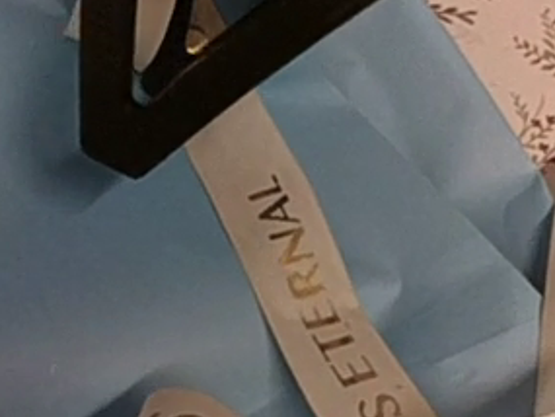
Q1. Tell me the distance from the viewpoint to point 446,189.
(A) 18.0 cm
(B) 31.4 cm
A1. A

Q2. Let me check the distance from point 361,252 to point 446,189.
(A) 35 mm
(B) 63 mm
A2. A

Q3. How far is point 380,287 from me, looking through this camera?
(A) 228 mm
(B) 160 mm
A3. B

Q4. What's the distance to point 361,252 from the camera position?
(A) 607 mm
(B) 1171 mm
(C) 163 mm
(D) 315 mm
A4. C

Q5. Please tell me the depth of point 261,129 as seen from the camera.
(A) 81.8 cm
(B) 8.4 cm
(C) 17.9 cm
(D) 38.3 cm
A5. C

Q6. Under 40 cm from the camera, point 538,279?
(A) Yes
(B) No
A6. A

